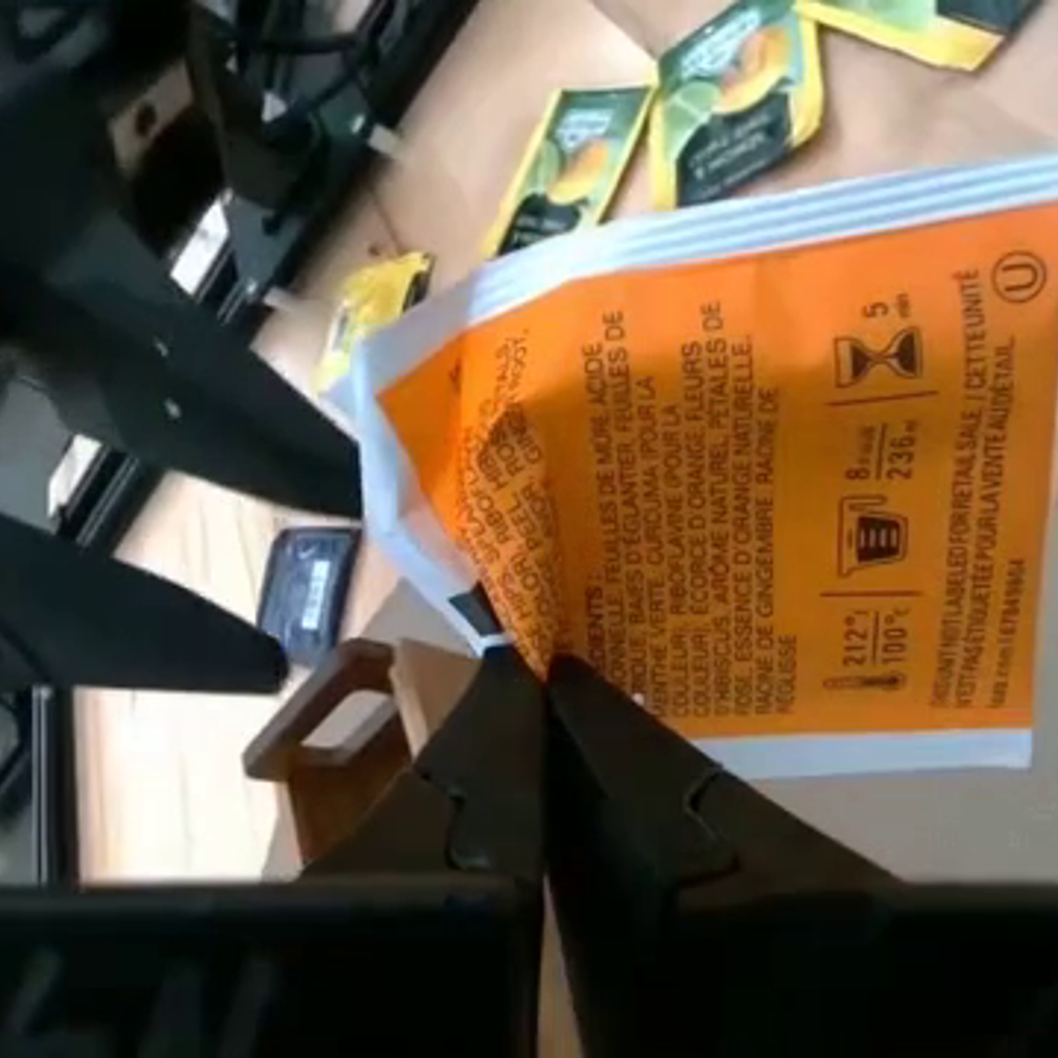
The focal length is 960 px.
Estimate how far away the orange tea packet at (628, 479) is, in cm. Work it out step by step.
Physical span ≈ 6.9 cm
Endpoints: (364, 491), (1051, 460)
Span in pixels = sqrt((1051 - 364)^2 + (491 - 460)^2) = 688 px
Distance from the camera = focal length * physical span / span in pixels = 960 * 6.9 / 688 = 9.6 cm
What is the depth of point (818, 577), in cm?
10.1
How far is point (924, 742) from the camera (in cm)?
10.6
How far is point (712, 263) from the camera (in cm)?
9.1
